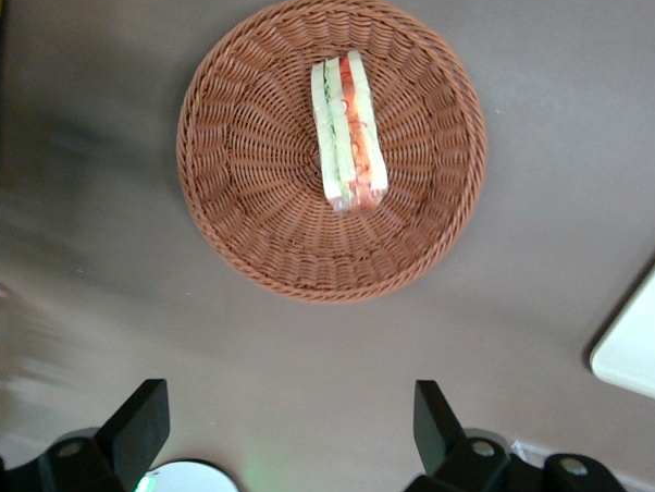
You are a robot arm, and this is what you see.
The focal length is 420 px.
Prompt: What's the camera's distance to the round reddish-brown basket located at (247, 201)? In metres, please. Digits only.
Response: 0.464

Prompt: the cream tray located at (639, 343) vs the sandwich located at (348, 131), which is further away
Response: cream tray

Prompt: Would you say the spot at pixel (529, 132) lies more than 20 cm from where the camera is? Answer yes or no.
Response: Yes

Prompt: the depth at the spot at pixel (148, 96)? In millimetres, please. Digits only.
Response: 436

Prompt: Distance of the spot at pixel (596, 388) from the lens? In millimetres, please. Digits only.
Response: 554

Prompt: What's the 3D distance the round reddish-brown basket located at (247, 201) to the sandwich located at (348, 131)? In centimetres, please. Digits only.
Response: 16.2

